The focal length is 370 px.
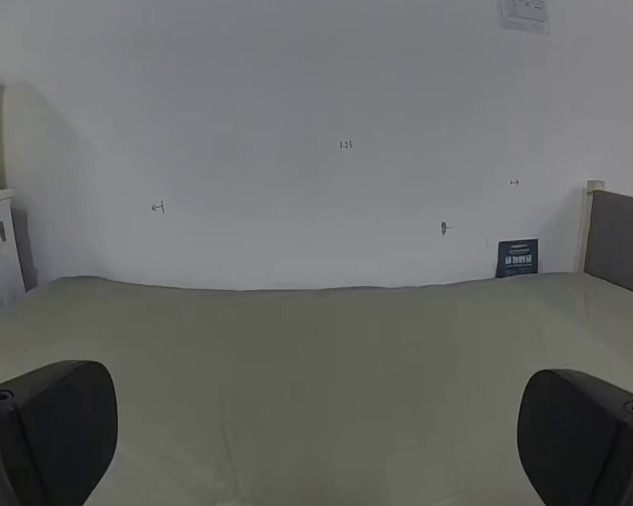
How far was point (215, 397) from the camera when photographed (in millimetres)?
652

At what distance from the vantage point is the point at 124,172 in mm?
1147

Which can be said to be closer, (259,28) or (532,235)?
(259,28)

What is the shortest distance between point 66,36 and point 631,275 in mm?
2109

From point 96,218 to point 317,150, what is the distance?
32.76 inches

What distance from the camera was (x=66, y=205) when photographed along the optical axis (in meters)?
1.179

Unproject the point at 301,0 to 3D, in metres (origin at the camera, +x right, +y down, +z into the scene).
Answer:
(-0.050, -0.801, 0.989)

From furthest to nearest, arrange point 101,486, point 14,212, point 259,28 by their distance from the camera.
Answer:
point 14,212 > point 259,28 > point 101,486

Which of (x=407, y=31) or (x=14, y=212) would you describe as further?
(x=14, y=212)

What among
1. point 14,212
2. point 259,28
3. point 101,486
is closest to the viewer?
point 101,486

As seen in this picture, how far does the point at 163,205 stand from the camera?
117.9 cm

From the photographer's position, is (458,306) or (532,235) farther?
(532,235)

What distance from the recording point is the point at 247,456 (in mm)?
517

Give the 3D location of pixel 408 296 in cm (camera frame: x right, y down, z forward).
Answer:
(28.1, 13.7, 111.5)

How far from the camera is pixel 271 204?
118.2 centimetres

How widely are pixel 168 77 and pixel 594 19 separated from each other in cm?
164.8

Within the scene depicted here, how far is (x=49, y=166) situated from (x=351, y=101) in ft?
3.730

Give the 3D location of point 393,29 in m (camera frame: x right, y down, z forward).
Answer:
(0.249, -0.713, 1.023)

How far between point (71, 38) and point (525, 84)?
1.666 meters

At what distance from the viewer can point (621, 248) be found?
946 mm

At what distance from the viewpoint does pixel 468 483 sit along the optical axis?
17.52 inches

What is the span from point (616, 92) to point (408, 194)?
1015 millimetres

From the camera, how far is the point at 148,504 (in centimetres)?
40.4
